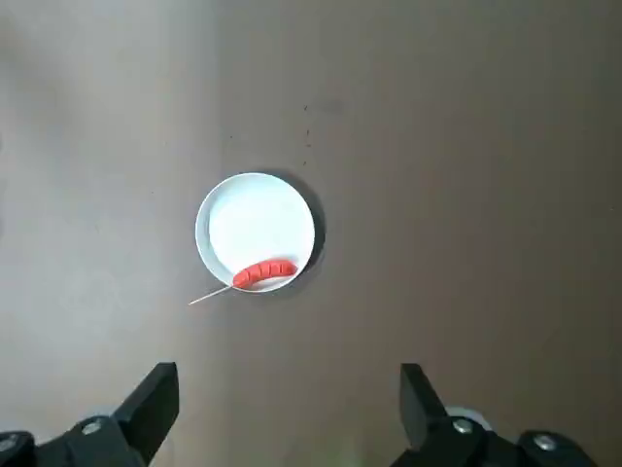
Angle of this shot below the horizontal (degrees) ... 83°
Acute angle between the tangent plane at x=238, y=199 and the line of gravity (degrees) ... 85°
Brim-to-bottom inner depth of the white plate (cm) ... 1.3cm
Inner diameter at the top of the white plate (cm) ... 17.4cm
